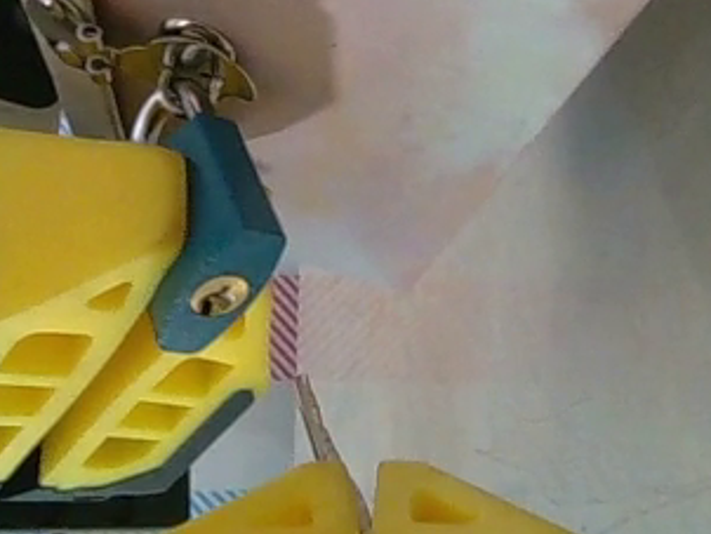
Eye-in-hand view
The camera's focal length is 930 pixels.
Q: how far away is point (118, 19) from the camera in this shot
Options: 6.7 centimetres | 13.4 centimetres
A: 13.4 centimetres
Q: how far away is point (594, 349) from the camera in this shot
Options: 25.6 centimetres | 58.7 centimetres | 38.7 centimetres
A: 25.6 centimetres
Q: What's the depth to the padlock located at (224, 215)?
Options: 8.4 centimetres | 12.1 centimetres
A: 12.1 centimetres
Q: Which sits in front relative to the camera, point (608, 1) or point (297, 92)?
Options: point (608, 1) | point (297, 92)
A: point (608, 1)
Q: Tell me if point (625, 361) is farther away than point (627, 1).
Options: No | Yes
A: Yes
